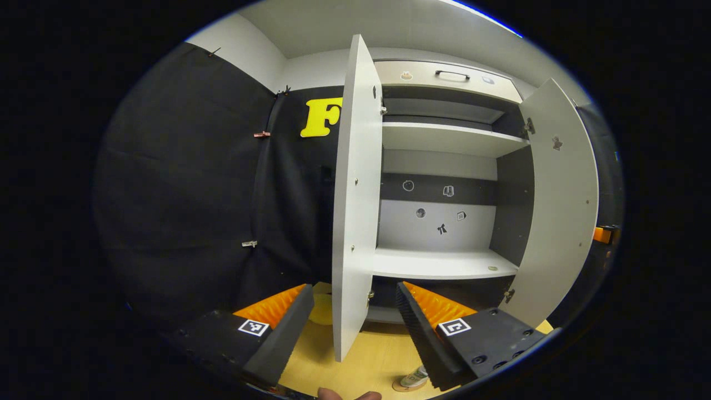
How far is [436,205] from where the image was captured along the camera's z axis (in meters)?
0.673

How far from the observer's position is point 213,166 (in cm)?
58.6

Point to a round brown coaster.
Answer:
(398, 386)

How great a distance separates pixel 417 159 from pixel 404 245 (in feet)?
1.365

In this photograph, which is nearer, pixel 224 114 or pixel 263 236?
pixel 224 114

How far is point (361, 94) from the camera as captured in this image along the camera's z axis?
8.49 inches

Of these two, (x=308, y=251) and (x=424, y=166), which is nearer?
(x=424, y=166)

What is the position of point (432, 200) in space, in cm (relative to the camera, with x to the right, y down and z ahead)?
(31.8, -1.0, 67.6)

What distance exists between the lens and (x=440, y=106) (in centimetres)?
51.5

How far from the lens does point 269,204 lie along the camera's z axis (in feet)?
3.035

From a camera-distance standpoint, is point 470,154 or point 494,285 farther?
point 470,154

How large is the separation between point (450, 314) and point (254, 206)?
39.37 inches

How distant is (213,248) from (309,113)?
1013mm

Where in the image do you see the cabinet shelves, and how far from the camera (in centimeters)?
(439,264), 49.4 centimeters

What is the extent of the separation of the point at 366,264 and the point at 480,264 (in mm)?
431

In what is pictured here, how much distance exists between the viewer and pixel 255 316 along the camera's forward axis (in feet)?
0.259

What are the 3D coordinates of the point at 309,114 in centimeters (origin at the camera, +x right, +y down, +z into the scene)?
(-29.0, -62.8, 96.8)

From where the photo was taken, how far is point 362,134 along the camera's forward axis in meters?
0.237

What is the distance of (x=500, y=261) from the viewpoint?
1.451ft
